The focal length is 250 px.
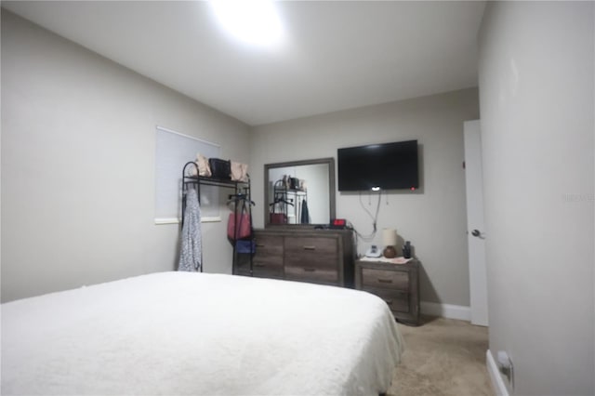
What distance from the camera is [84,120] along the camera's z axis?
201cm

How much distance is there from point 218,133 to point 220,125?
0.42ft

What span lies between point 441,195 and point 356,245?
3.76 feet

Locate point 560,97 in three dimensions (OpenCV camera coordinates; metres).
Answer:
(0.83, -0.32, 0.79)

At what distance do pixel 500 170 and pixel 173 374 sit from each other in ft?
5.60

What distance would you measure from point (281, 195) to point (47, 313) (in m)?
2.85

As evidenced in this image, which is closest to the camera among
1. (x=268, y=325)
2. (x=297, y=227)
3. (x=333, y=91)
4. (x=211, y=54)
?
(x=268, y=325)

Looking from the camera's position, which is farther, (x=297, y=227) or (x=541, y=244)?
(x=297, y=227)

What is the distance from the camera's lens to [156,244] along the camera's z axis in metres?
2.52

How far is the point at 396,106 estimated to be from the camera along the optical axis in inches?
123

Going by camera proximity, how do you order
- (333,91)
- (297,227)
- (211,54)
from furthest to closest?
(297,227) > (333,91) > (211,54)

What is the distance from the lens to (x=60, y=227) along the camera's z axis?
6.07 ft

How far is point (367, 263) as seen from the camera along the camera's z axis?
2744 millimetres

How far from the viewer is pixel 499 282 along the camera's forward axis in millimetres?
1454

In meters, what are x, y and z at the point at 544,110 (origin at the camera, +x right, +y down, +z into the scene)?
(0.87, -0.31, 0.89)

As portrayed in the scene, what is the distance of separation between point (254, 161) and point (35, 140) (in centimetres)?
252

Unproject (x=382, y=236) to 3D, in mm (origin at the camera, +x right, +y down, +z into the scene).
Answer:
(1001, 454, 2973)

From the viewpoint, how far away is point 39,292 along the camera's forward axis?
1.74 metres

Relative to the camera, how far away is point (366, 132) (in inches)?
129

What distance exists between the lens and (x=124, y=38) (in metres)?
1.96

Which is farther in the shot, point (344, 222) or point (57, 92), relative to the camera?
point (344, 222)

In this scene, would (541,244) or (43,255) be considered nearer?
(541,244)

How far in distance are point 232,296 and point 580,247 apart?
134 cm
